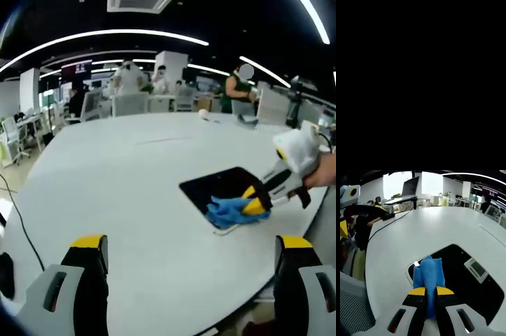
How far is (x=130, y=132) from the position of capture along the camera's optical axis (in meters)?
0.694

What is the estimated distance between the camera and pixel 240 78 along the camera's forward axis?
139.8 cm

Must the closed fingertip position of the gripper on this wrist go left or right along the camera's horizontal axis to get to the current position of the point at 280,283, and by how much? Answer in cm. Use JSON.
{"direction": "right", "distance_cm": 4.6}

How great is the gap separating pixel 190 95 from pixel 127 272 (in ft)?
10.964

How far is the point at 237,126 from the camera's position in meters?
0.951

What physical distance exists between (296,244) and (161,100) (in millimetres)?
2942

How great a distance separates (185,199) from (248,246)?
0.533 feet

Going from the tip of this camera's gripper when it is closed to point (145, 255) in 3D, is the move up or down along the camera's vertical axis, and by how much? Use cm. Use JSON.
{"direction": "down", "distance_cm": 8.0}

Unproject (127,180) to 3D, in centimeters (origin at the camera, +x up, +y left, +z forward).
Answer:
(-3.0, 10.4, 36.7)

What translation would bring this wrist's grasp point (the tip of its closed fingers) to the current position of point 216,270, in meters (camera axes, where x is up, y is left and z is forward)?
(-0.100, -0.052, 0.052)

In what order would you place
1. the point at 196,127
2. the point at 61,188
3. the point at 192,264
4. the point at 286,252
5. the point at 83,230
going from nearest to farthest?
the point at 286,252 < the point at 192,264 < the point at 83,230 < the point at 61,188 < the point at 196,127

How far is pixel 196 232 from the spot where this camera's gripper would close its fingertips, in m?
0.136

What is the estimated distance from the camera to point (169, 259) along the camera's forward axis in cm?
19.6

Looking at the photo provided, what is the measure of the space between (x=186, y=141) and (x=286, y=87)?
6.946 meters

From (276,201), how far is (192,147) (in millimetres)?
392

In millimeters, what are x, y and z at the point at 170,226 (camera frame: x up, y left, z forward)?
(-104, -2, 252)

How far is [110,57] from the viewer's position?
14.485 ft

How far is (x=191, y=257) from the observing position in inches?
7.75

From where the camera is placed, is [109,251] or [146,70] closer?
[109,251]

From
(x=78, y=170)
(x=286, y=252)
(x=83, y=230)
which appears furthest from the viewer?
(x=78, y=170)

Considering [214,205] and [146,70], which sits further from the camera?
[146,70]

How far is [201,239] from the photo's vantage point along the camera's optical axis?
0.739 ft

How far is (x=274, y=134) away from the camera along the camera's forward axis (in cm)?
91.1

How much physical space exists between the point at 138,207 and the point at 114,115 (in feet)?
5.460

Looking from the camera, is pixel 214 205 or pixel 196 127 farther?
pixel 196 127

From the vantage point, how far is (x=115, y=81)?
196.0 cm

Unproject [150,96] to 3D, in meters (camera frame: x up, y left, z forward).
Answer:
(1.400, 0.387, 2.706)
